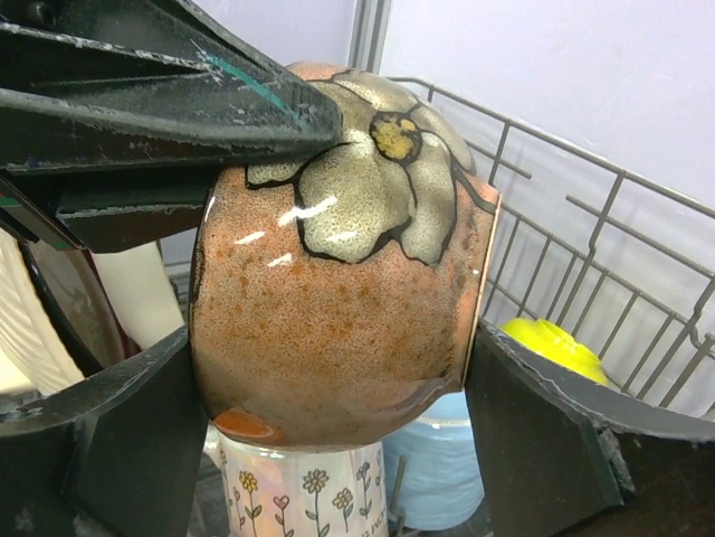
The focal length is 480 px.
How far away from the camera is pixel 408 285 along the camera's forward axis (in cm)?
10.7

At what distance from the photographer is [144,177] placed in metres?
0.118

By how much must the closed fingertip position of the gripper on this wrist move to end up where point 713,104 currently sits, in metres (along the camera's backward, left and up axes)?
(-0.187, -0.250, 0.130)

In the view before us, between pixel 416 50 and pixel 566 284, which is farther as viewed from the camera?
pixel 416 50

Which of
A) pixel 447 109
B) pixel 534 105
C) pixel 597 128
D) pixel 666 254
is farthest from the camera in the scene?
pixel 447 109

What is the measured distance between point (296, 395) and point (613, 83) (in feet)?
1.290

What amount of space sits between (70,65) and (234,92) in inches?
1.42

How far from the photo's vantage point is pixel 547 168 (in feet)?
1.472

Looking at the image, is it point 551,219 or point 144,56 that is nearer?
point 144,56

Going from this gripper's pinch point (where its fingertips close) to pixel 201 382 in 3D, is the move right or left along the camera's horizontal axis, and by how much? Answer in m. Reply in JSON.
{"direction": "left", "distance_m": 0.028}

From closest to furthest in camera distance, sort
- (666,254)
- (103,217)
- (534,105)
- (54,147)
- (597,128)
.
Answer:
1. (54,147)
2. (103,217)
3. (666,254)
4. (597,128)
5. (534,105)

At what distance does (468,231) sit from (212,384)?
67 mm

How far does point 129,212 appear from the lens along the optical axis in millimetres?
122

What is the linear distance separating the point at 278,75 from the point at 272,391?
0.072 meters

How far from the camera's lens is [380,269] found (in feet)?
0.345

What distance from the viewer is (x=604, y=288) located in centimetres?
42.4

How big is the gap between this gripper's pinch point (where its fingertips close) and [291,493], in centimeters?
10.9

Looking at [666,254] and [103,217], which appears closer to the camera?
[103,217]

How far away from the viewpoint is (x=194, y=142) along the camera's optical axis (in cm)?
10.0

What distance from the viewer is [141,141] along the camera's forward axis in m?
0.099

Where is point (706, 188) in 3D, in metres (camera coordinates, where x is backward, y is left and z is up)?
(-0.350, -0.249, 0.057)

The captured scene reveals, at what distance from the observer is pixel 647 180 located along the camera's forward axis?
1.187 feet

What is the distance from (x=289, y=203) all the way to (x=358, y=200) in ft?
0.049

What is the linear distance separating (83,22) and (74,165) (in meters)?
0.038

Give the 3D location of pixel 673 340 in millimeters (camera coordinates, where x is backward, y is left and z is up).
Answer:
(-385, -249, -57)

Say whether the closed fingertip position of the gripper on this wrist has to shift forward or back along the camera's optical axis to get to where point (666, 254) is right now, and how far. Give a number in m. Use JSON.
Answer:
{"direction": "forward", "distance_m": 0.214}

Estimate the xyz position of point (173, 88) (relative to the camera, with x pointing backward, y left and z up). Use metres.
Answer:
(-0.104, 0.040, 0.039)
